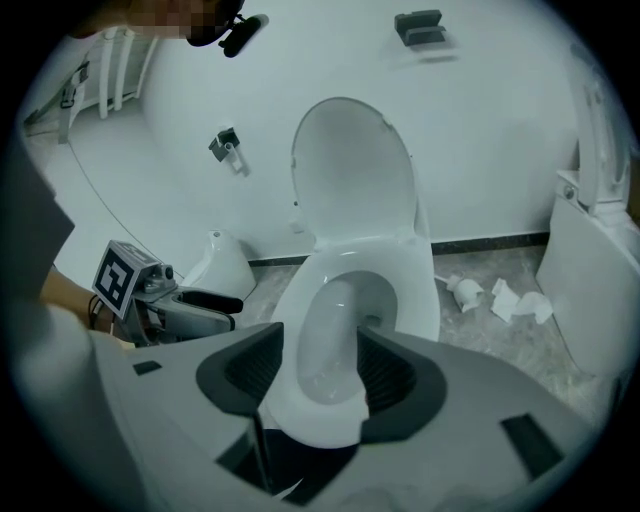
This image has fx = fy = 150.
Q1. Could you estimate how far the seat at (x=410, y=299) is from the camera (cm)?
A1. ~24.6 cm

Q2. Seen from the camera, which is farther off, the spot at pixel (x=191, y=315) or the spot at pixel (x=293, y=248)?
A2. The spot at pixel (x=293, y=248)

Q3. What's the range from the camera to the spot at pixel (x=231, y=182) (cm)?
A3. ~93.0 cm

